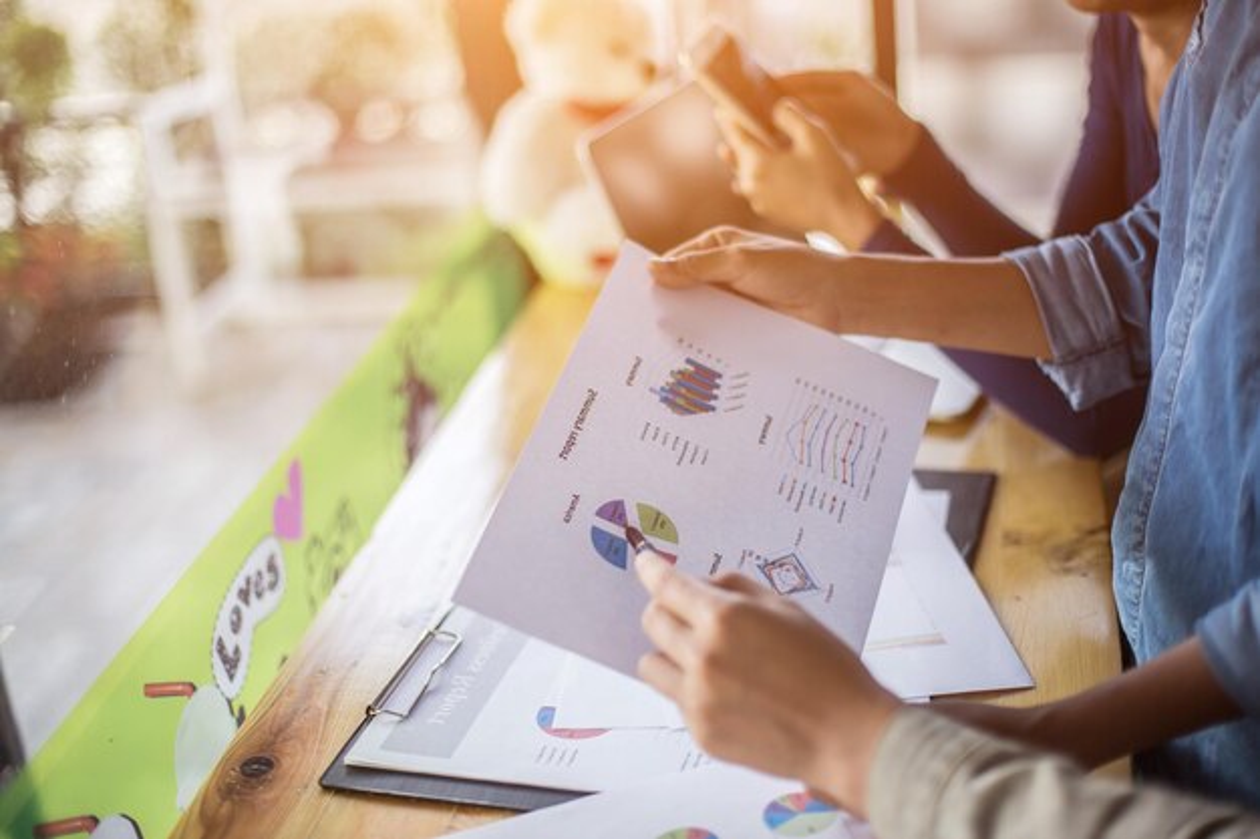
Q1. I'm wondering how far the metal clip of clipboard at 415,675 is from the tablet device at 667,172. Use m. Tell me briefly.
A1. ~0.58 m

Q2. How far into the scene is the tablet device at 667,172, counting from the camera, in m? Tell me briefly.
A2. I'd say 1.71 m.

